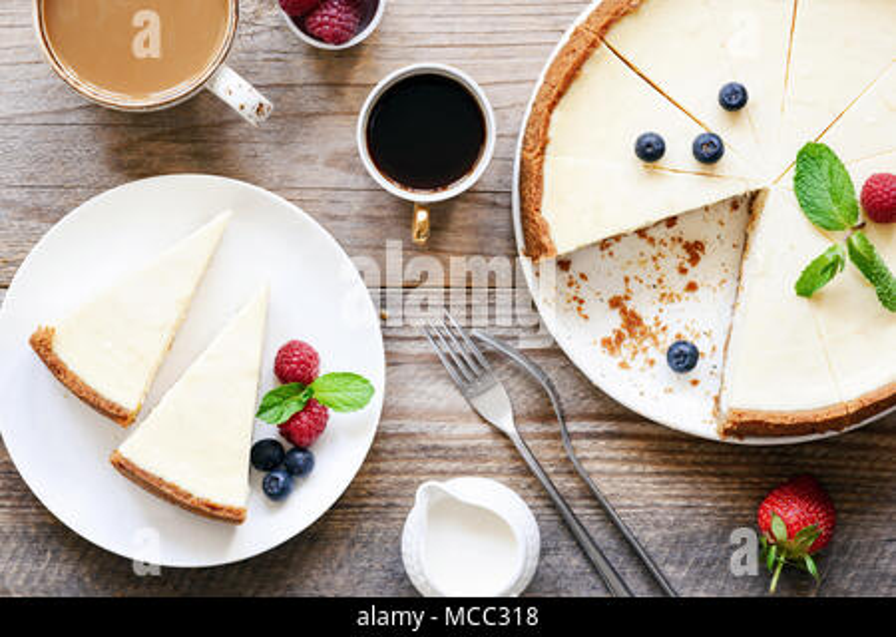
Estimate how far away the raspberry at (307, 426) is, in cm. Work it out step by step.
Endpoints: (288, 443), (326, 407)
True span ≈ 2.7 cm
Span in the image = sqrt((326 - 288)^2 + (443 - 407)^2) = 52 px
Focal length ≈ 1660 px
Depth = focal length * true span / span in the image = 1660 * 2.7 / 52 = 86.2 cm
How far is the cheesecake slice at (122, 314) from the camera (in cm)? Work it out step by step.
Endpoints: (226, 211), (120, 425)
True span ≈ 12.3 cm
Span in the image = sqrt((226 - 120)^2 + (425 - 211)^2) = 239 px
Depth = focal length * true span / span in the image = 1660 * 12.3 / 239 = 85.4 cm
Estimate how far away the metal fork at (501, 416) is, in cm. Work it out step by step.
Endpoints: (429, 323), (633, 596)
True span ≈ 18.5 cm
Span in the image = sqrt((633 - 429)^2 + (596 - 323)^2) = 341 px
Depth = focal length * true span / span in the image = 1660 * 18.5 / 341 = 90.1 cm
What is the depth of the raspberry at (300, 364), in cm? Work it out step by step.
Endpoints: (274, 361), (320, 361)
True span ≈ 2.4 cm
Span in the image = 320 - 274 = 46 px
Depth = focal length * true span / span in the image = 1660 * 2.4 / 46 = 86.6 cm
